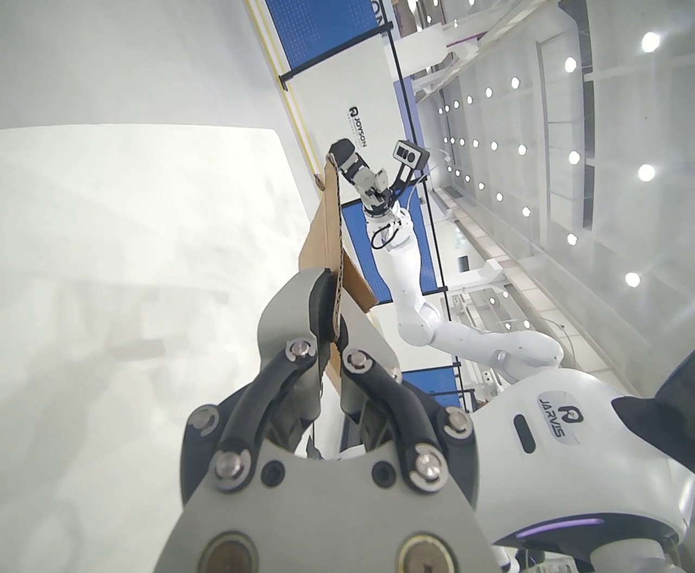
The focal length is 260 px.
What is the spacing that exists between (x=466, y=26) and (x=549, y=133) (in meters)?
2.147

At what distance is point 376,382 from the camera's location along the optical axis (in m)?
0.081

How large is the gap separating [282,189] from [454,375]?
3734 mm

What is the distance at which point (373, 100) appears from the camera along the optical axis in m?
2.585

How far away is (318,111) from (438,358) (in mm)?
3539

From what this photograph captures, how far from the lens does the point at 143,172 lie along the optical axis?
0.291 meters

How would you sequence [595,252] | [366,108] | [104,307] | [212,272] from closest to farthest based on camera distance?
[104,307]
[212,272]
[366,108]
[595,252]

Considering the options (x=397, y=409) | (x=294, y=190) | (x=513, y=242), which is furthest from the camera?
(x=513, y=242)

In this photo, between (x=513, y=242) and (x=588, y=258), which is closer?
(x=588, y=258)

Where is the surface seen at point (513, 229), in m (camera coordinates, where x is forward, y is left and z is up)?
(5.553, -3.970, 1.354)

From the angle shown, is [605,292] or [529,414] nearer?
[529,414]

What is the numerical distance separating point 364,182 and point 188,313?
389 mm

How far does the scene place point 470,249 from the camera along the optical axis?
239.31 inches

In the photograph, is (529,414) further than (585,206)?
No

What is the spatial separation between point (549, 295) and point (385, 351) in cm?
632.1

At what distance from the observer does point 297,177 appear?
2483 millimetres

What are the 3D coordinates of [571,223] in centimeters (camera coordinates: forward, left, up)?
(403.2, -391.0, 109.9)

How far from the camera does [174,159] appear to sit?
339 mm

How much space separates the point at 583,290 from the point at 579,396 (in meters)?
5.182

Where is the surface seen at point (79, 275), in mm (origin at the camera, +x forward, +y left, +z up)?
(212, 217, 13)

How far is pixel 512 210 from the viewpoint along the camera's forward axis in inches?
212.09

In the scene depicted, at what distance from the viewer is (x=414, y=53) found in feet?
12.249

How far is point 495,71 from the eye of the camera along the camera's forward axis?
4.528 metres
